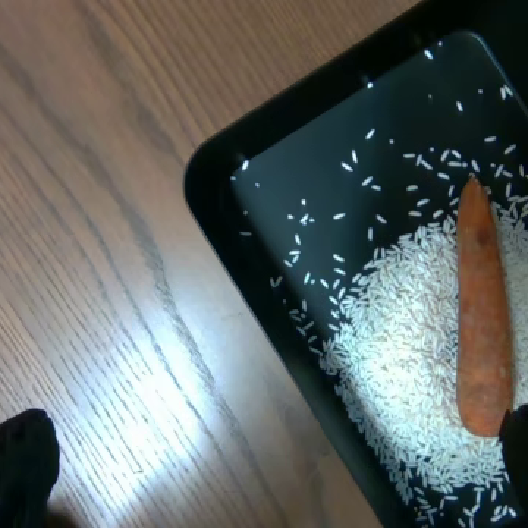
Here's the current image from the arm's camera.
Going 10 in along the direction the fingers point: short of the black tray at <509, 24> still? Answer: no
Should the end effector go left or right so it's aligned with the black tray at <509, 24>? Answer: right
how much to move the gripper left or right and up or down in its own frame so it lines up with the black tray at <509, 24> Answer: right by 4.5 in and up by 3.0 in
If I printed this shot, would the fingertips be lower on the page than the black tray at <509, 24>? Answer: yes
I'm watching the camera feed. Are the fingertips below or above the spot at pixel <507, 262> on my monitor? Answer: below
